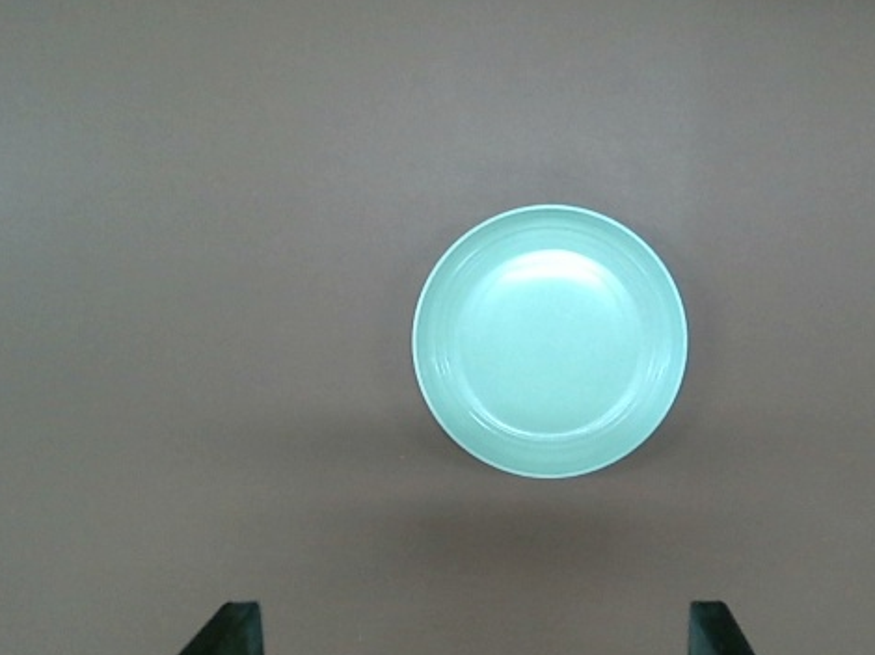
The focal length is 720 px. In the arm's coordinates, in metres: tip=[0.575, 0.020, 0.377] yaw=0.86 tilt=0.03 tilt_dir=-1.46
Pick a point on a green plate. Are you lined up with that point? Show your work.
Green plate: pixel (548, 317)
Spot straight below the gripper: (521, 371)
Error right in the image ≈ 0.021 m
Error up in the image ≈ 0.040 m
Image right, in the arm's axes = (cos(yaw), sin(yaw)) = (cos(0.86), sin(0.86)) = (0.652, 0.758)
Image up, in the arm's axes = (-sin(yaw), cos(yaw)) = (-0.758, 0.652)
Move = error right · image right + error up · image up = 0.021 · (0.652, 0.758) + 0.040 · (-0.758, 0.652) = (-0.017, 0.042) m
Target = tip + move = (0.575, 0.020) + (-0.017, 0.042) = (0.558, 0.062) m
Distance to move = √((-0.017)² + 0.042²) = 0.045 m
Lined up (within 0.02 m)? 0.045 ≥ 0.02, so no
